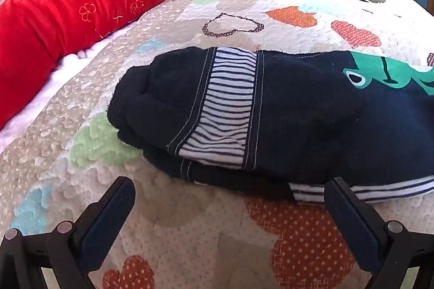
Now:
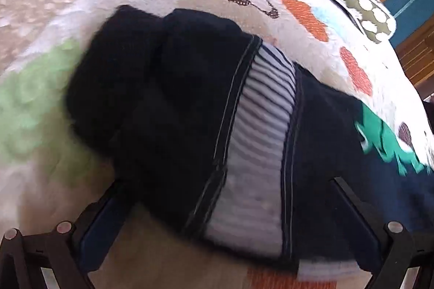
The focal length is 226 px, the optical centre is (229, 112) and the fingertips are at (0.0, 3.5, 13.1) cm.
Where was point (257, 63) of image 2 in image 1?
[217, 62]
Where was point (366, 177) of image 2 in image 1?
[366, 106]
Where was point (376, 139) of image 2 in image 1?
[378, 74]
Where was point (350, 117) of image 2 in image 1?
[338, 68]
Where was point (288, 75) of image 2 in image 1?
[245, 59]
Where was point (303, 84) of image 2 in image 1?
[265, 60]
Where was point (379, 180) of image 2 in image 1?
[386, 104]
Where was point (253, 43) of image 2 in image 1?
[209, 51]
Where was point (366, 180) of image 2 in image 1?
[366, 108]
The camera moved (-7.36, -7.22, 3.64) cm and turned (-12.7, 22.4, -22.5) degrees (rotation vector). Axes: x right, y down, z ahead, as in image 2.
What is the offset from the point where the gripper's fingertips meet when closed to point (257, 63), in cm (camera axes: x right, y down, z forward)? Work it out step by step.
In image 1: (217, 62)
Lens distortion: small
With the camera's turn undone = (217, 62) rotated by (12.7, -22.4, 22.5) degrees = (155, -21)
Disparity in x = 155 − 257 = -102 px
Pixels from centre = 155 − 229 = -74 px
Depth = (focal length × move right − pixels from centre × move ahead) ÷ disparity = (226 × (-7.36) − (-74) × 3.64) ÷ (-102) = (-1663.36 − (-269.36)) ÷ (-102) = -1394 ÷ (-102) = 13.7 cm
Right of the camera = (x − centre x) × depth ÷ focal length = (257 − 229) × 13.7 ÷ 226 = 1.7 cm
Down from the camera = (y − centre y) × depth ÷ focal length = (63 − 112) × 13.7 ÷ 226 = -3.0 cm
Offset = (right, down, depth) − fingertips = (1.7, -3.0, 13.7) − (0.0, 3.5, 13.1) = (1.7, -6.5, 0.6) cm
Between the fingers? no
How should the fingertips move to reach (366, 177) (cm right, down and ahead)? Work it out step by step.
In image 1: (366, 106)
Lens distortion: too large to triangulate
Depth by eye ≈ 16.8 cm
Right of the camera ≈ 12.2 cm
Down from the camera ≈ 5.8 cm
Offset = (right, down, depth) − fingertips = (12.2, 5.8, 16.8) − (0.0, 3.5, 13.1) = (12.2, 2.3, 3.7) cm
Between the fingers? no
